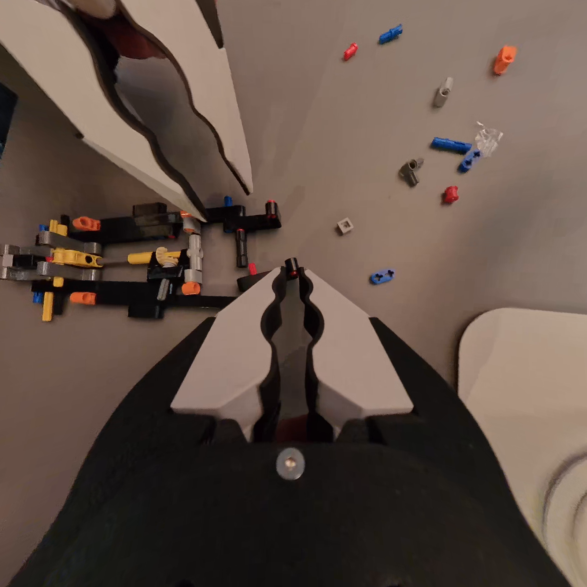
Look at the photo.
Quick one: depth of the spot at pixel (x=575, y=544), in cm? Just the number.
12.5
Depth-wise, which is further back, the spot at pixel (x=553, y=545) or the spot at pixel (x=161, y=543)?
spot at pixel (x=553, y=545)
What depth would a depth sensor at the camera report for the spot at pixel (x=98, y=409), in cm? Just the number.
16.6
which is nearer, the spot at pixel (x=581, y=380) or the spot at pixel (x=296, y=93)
spot at pixel (x=581, y=380)
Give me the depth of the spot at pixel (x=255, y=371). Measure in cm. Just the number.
7.3
